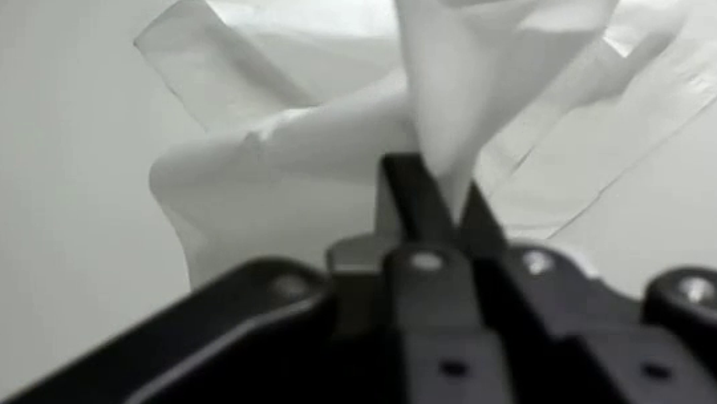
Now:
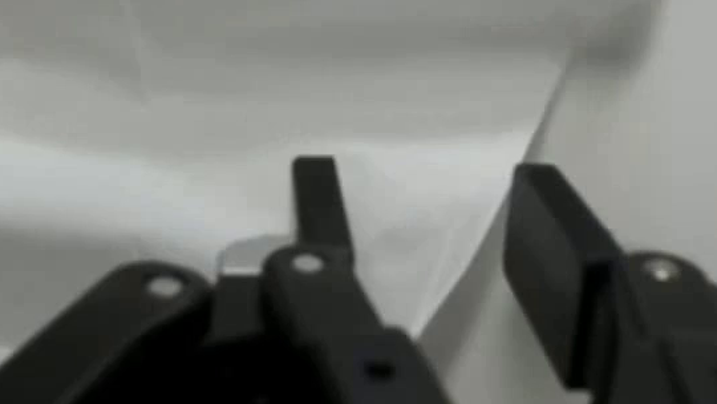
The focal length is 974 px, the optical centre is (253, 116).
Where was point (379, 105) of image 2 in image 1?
hidden
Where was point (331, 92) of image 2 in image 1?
hidden
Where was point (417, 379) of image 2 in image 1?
on the gripper
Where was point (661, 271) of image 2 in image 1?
on the gripper
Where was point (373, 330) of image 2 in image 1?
on the gripper
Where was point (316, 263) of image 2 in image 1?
on the gripper
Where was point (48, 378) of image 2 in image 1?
on the gripper
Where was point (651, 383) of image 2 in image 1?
on the gripper
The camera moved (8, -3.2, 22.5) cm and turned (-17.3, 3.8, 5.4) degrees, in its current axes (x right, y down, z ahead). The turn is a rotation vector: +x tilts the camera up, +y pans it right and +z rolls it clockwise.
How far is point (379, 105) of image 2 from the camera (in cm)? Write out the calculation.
Same point in image 1: hidden, so can't triangulate
Depth ≈ 21.0 cm
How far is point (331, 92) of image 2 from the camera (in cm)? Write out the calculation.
Same point in image 1: hidden, so can't triangulate
Depth ≈ 21.2 cm
